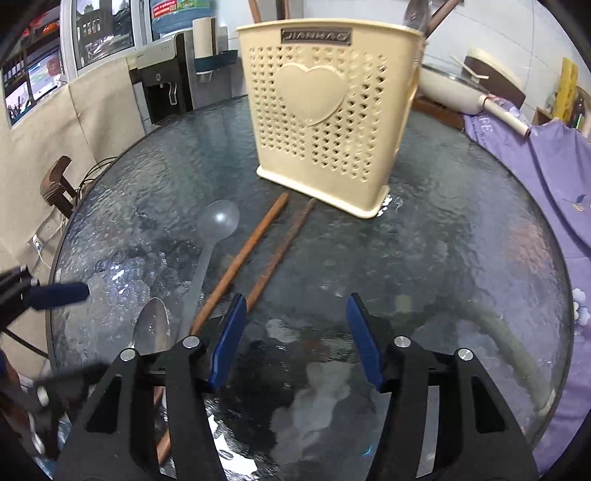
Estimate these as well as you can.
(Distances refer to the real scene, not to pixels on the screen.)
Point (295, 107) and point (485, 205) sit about 26 cm from each other.
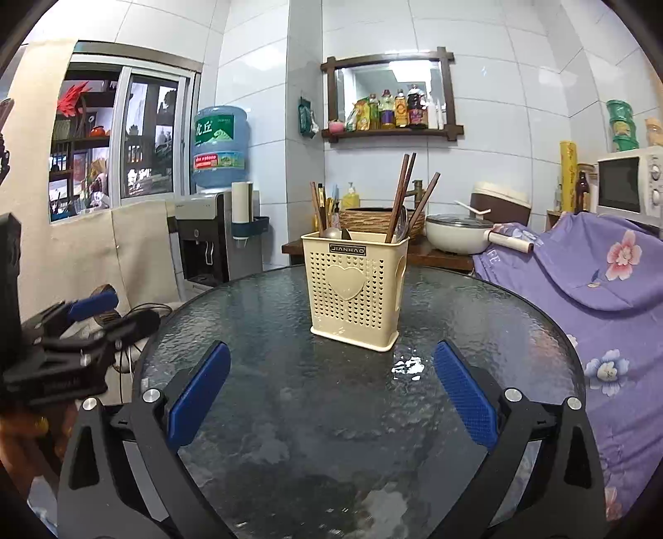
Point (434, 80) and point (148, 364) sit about 163 cm from each other.
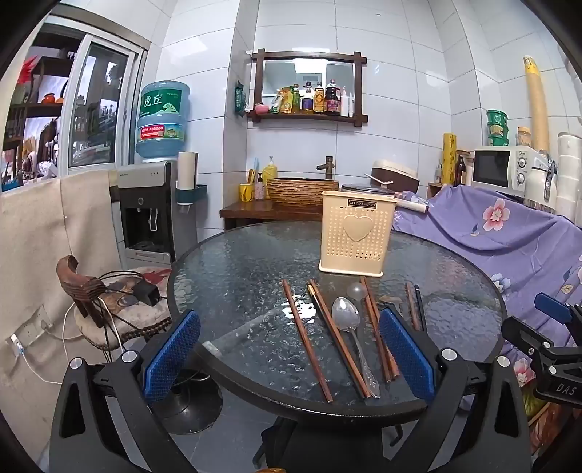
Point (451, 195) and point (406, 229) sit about 44 cm from each other.
